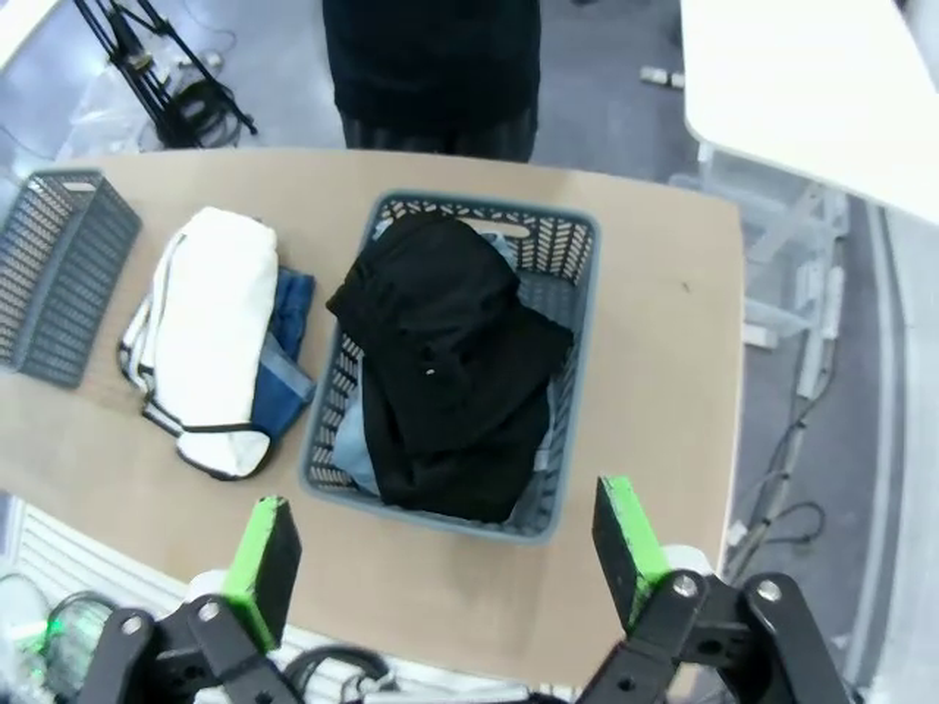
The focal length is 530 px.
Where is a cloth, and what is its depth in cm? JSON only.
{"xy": [461, 360], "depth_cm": 42.1}
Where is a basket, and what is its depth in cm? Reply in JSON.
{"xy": [40, 263], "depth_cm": 67.2}
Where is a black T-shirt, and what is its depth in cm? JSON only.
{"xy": [421, 66], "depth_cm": 67.0}
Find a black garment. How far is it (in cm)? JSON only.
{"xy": [509, 140], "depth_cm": 86.7}
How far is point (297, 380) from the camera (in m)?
0.559
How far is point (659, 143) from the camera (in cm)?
169.3
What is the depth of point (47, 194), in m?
0.648
